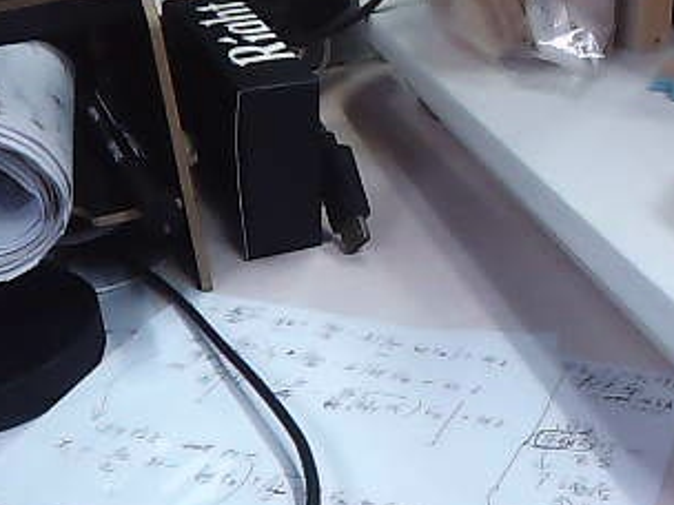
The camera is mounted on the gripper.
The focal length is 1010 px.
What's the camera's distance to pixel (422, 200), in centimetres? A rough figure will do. 50 cm.
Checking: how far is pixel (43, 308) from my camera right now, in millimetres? 402 mm.
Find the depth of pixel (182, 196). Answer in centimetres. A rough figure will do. 43 cm.
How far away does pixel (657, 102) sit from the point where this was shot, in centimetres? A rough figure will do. 42 cm.
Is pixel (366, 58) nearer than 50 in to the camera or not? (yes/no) Yes.
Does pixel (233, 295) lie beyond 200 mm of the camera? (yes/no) Yes.
